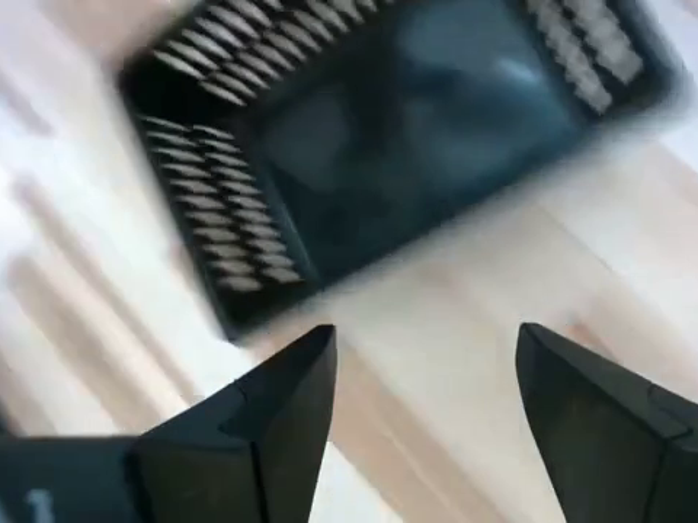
### Compare the depth of the spot at pixel column 583, row 208 and the spot at pixel column 333, row 134; which is closer to the camera? Reply in plain English.
The spot at pixel column 583, row 208 is nearer.

### The spot at pixel column 192, row 302 from the basket located at column 394, row 132, distance? Reply in plain English.
About 12.8cm.

### Camera distance of the basket located at column 394, row 132? Reply in plain English.
I'd estimate 19.8cm.

### Along the viewing direction, how far away is the spot at pixel column 498, row 48? Reply in plain English.
18.1cm or so.

